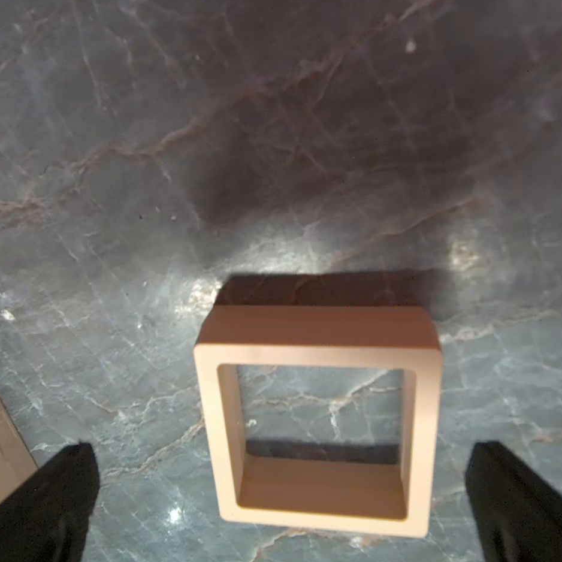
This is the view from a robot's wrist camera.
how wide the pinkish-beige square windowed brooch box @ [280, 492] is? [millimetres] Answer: 69
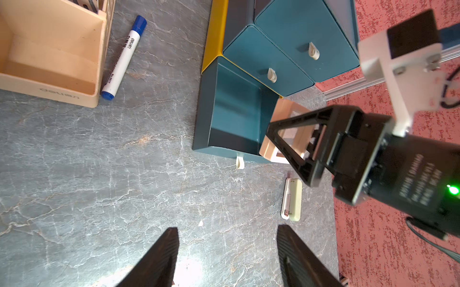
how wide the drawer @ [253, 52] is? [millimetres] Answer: 72
